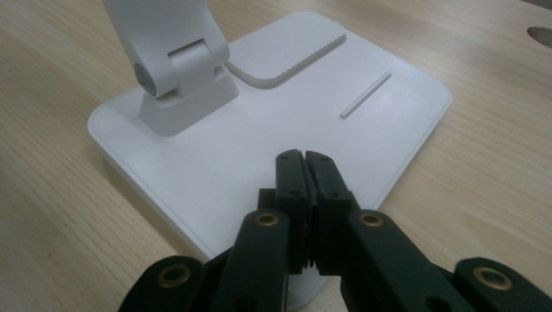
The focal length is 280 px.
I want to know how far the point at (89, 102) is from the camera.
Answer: About 15.5 centimeters.
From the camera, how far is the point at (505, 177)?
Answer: About 15.1 centimeters.
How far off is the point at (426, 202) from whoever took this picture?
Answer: About 13.6 centimeters.
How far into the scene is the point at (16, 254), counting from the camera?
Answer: About 10.3 centimeters.
